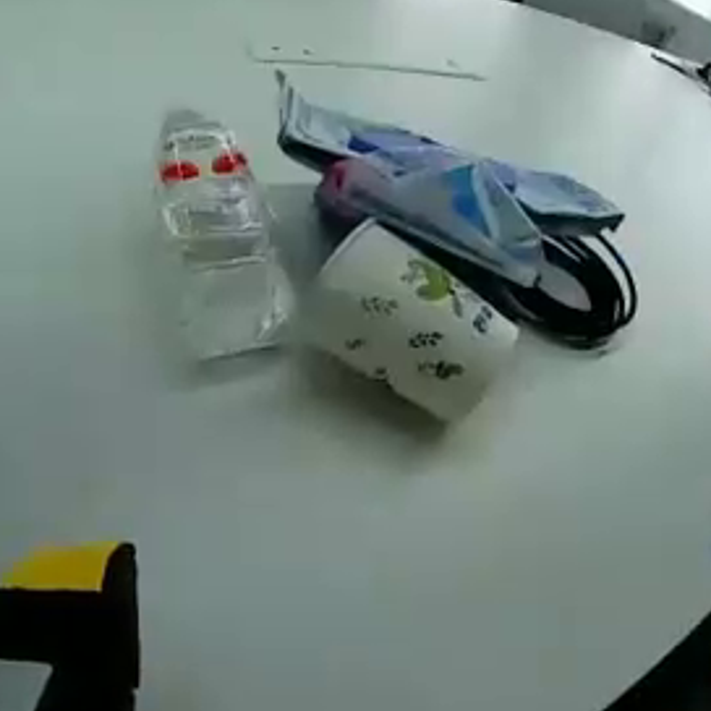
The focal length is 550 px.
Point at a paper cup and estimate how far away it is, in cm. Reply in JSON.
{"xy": [390, 312], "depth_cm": 21.5}
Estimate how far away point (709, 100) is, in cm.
121.8
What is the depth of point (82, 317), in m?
0.226
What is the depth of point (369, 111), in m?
0.474
